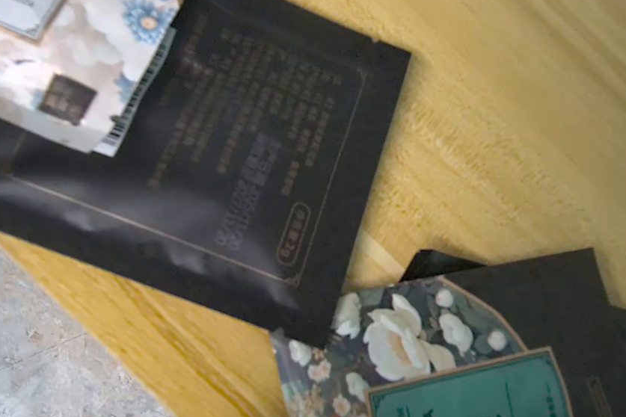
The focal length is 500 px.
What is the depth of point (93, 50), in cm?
11.5
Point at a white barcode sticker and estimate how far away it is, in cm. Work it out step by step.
Location: (109, 143)
Endpoints: (103, 154), (174, 37)
Apparent size = √((174 − 103)² + (154 − 37)²) = 137 px
Real size ≈ 3.3 cm
Depth = focal length × real size ÷ apparent size = 500 × 3.3 ÷ 137 = 12.0 cm
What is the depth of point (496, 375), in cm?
12.6
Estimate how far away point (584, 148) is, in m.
0.152
